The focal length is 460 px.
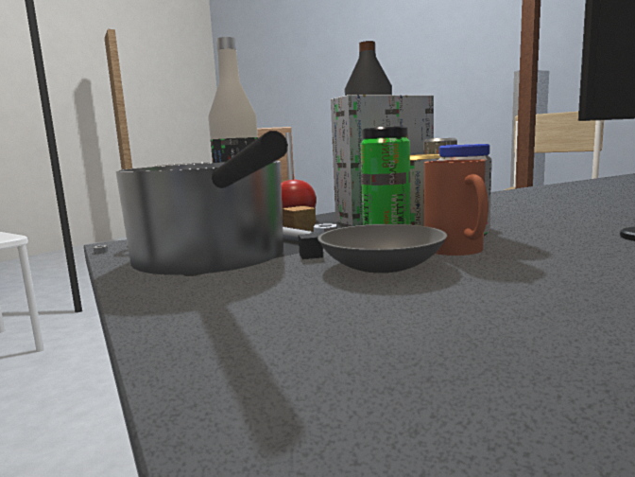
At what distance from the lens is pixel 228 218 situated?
0.507 meters

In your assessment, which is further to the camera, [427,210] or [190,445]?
[427,210]

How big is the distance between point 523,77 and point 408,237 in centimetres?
196.9

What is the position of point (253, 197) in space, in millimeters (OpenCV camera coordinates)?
(-73, -47, 523)

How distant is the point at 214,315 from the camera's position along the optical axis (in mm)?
381

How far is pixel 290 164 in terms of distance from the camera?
2.503 meters

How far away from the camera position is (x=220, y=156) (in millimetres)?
719

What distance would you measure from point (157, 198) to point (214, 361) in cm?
25.4

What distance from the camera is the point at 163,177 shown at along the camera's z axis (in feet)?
1.600

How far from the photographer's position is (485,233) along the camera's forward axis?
0.620 meters

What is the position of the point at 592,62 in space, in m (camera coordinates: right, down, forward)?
(0.255, -0.163, 0.430)

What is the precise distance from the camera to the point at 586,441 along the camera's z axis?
204mm

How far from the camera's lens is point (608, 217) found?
727 mm

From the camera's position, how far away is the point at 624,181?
1.218 meters

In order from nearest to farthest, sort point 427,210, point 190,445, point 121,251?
point 190,445 < point 427,210 < point 121,251

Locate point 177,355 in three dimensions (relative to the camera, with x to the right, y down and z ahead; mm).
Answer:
(-95, 78, 310)

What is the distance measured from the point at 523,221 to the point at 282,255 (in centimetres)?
39.5

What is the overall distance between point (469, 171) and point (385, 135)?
144mm

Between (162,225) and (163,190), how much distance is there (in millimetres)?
39

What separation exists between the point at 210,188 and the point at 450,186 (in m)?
0.267

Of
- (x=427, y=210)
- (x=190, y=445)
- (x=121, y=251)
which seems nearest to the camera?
(x=190, y=445)
